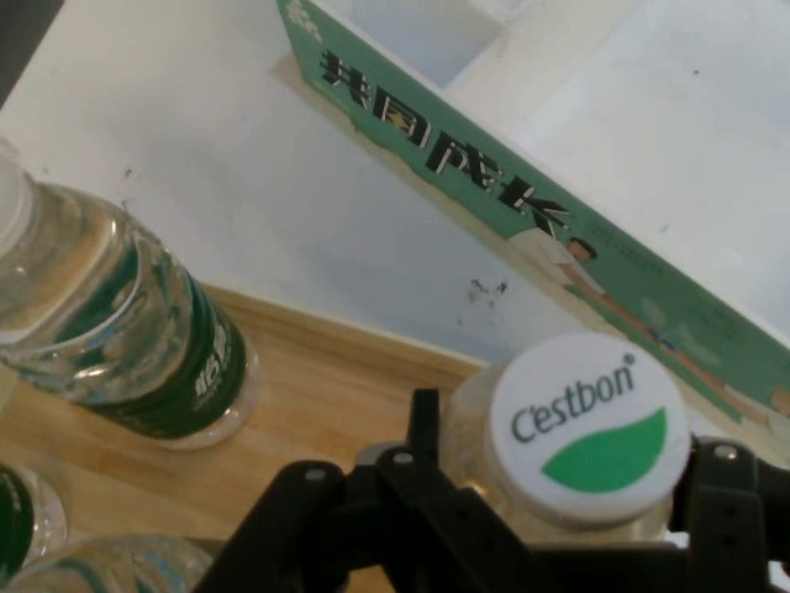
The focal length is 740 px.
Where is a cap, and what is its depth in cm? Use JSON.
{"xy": [588, 441], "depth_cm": 13.3}
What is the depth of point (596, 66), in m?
0.391
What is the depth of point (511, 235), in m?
0.348
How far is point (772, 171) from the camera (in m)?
0.360
